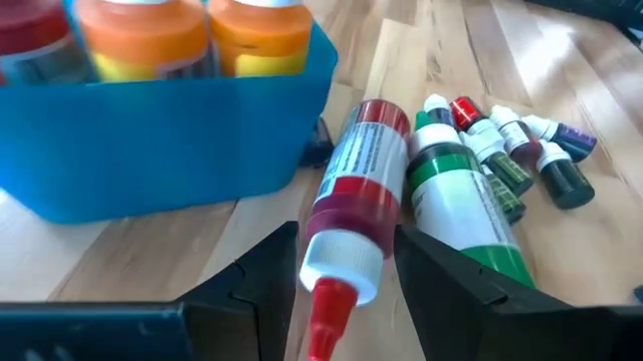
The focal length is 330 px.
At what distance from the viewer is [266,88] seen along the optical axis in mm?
113

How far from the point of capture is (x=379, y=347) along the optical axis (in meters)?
0.127

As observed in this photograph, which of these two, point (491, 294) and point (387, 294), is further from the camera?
point (387, 294)

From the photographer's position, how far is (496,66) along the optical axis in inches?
12.65

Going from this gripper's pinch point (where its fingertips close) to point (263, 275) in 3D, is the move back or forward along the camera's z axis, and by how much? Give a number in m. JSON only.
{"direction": "back", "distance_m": 0.041}

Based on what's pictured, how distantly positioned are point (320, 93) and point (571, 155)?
19.3cm

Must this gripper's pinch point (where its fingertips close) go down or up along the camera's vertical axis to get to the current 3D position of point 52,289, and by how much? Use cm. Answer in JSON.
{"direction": "down", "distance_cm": 2.1}

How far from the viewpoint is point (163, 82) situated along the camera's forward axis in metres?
0.100

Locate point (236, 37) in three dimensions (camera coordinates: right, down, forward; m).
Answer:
(-0.028, -0.048, 0.106)

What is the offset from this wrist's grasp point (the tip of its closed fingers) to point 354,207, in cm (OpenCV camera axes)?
(0.1, -1.0, 0.4)

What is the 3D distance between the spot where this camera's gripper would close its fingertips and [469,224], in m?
0.053

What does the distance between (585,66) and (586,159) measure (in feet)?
0.622

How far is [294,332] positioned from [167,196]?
0.079 meters

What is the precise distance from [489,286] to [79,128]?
123 millimetres

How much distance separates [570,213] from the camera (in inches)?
7.92

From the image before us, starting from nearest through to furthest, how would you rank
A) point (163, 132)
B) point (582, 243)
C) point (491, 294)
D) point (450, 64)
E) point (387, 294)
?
point (491, 294) → point (163, 132) → point (387, 294) → point (582, 243) → point (450, 64)

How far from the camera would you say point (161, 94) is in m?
0.103

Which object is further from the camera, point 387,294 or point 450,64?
point 450,64

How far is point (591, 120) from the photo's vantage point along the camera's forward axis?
0.275 metres

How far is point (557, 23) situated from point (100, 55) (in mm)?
566

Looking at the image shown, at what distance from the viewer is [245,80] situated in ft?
0.352

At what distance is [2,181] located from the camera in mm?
107

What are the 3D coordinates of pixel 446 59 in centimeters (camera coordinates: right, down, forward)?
(12.0, -12.0, 31.5)

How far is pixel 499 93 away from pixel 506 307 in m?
0.271

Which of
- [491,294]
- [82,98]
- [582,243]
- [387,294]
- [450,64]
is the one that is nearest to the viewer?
[491,294]

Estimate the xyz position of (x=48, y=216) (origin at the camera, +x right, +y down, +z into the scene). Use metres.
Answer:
(-0.110, 0.014, 0.129)

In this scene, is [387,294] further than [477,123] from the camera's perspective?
No
